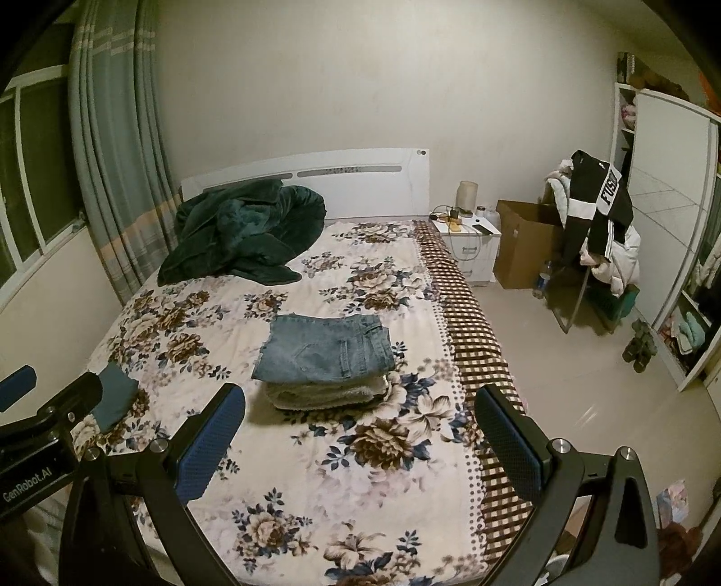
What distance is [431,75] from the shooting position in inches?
50.89

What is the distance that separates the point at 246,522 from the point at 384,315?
0.820 m

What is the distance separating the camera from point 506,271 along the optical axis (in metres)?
1.911

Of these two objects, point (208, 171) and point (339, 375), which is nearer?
point (339, 375)

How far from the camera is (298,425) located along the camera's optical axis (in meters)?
0.683

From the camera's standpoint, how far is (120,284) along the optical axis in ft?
4.441

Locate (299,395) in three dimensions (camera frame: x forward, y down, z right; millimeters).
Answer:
(627, 216, -122)

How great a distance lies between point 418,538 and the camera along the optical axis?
431mm

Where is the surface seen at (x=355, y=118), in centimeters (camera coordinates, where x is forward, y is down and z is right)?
(153.2, -120.8, 2.2)

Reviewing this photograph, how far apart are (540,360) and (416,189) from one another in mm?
1418

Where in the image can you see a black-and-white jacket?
[600, 212]

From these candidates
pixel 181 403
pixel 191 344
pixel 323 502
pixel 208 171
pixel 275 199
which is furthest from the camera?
pixel 208 171

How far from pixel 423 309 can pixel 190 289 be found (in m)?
1.162

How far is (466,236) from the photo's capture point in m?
1.755

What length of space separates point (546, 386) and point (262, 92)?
2.540 metres

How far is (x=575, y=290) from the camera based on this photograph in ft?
5.712

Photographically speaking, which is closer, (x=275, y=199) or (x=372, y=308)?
(x=372, y=308)

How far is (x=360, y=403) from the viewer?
72.2 centimetres
